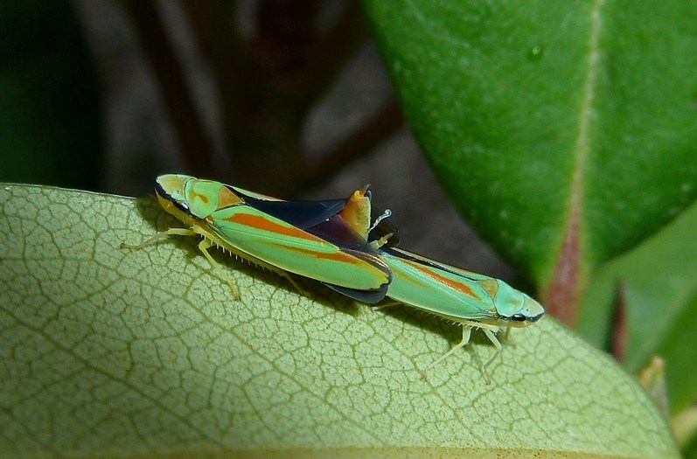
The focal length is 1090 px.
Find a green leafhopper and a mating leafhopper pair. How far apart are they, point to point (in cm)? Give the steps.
Green leafhopper: pixel (274, 234), depth: about 3.9 cm
Mating leafhopper pair: pixel (338, 254), depth: about 3.9 cm
Offset in the image plane: about 0.2 cm
Depth offset = 3.9 - 3.9 = 0.0 cm
Straight-line distance = sqrt(offset in the image plane^2 + depth offset^2) = sqrt(0.2^2 + 0.0^2) = 0.2 cm
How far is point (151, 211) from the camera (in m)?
0.038
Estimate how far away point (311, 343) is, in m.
0.036
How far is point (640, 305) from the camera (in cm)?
5.0
